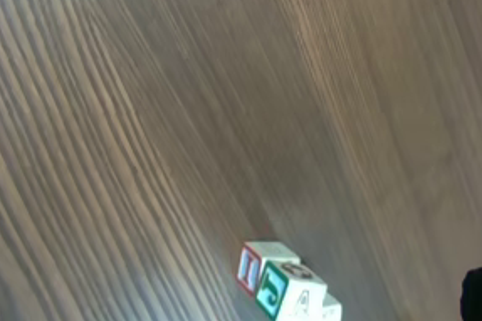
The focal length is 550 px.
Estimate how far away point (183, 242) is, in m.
0.363
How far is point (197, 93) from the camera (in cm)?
35.1
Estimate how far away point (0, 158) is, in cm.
30.8
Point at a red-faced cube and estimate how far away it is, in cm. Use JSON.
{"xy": [261, 252], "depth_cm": 36.6}
